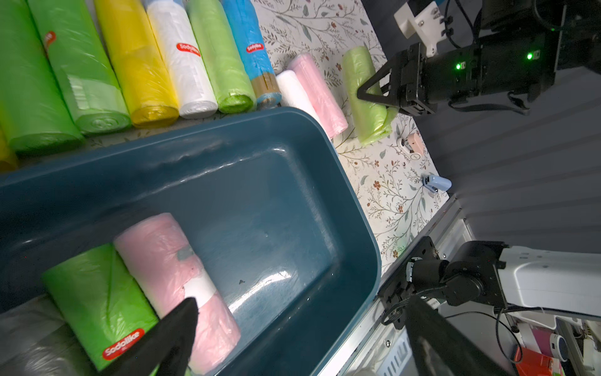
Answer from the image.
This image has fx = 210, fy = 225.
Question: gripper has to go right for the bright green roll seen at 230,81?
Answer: no

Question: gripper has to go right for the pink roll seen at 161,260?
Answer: no

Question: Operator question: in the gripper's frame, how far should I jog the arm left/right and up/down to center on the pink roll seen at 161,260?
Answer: left: 115 mm; down: 42 mm

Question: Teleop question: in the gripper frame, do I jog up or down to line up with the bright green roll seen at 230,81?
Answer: up

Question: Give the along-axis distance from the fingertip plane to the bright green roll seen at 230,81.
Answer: 220 mm

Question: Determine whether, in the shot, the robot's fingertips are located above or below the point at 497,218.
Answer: below

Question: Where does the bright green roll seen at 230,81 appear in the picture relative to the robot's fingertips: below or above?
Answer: above

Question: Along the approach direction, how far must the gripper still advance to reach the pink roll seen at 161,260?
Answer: 68 mm

